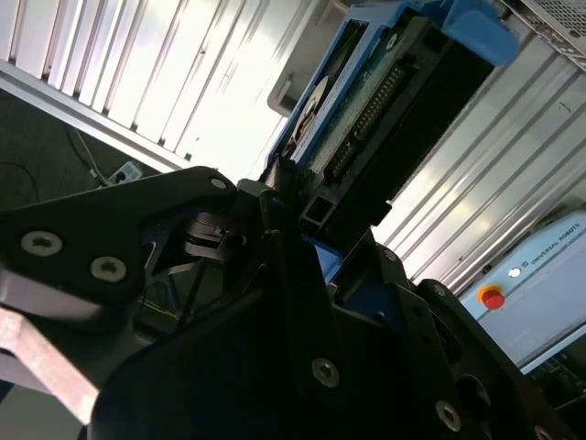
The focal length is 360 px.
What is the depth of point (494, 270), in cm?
53.6
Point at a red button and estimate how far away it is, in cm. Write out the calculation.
Pixel: (493, 298)
Endpoints: (482, 299), (504, 299)
Apparent size = 504 - 482 = 22 px
True size ≈ 3.2 cm
Depth = focal length * true size / apparent size = 360 * 3.2 / 22 = 52.4 cm
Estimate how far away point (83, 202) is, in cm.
8.2
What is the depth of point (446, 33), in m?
0.090
